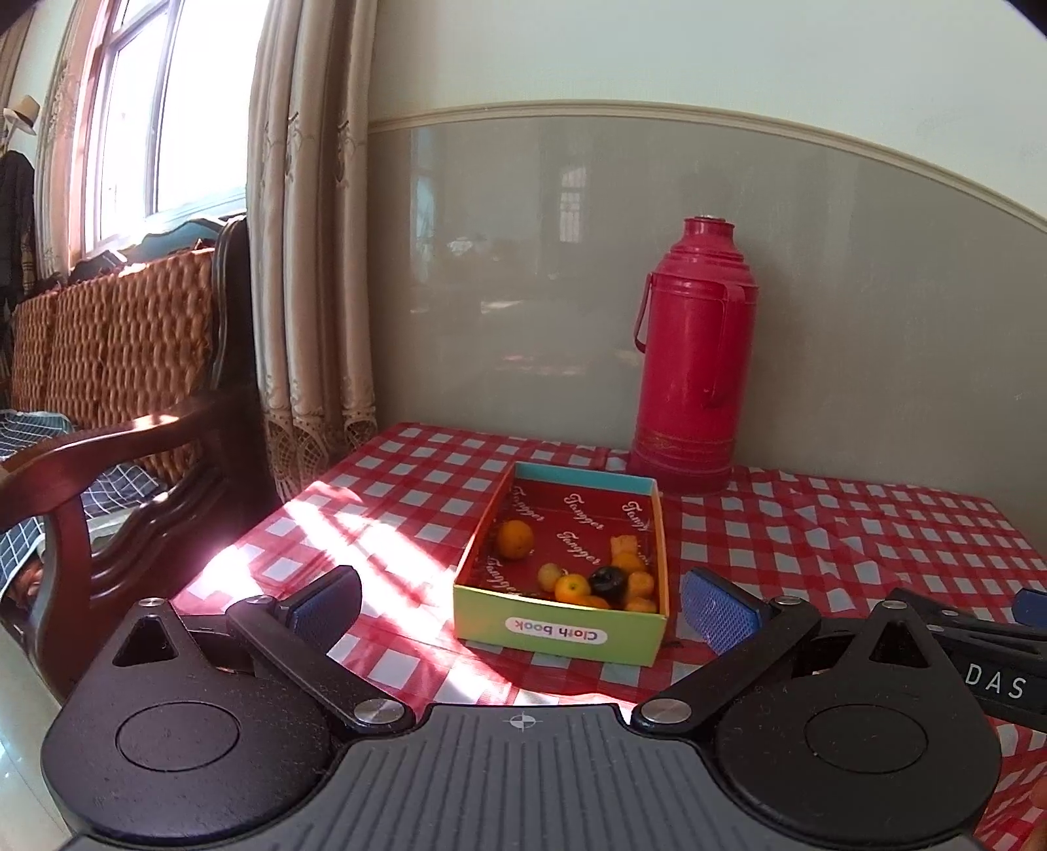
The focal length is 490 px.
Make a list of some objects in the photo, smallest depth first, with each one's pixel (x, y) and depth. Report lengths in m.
1. orange fruit: [574, 588]; 0.390 m
2. dark green fruit: [608, 583]; 0.402 m
3. orange fruit: [639, 584]; 0.405 m
4. orange fruit: [548, 575]; 0.425 m
5. orange fruit: [630, 562]; 0.444 m
6. orange fruit: [515, 540]; 0.463 m
7. red thermos flask: [693, 328]; 0.547 m
8. green cardboard box: [572, 514]; 0.565 m
9. beige curtain: [306, 191]; 0.623 m

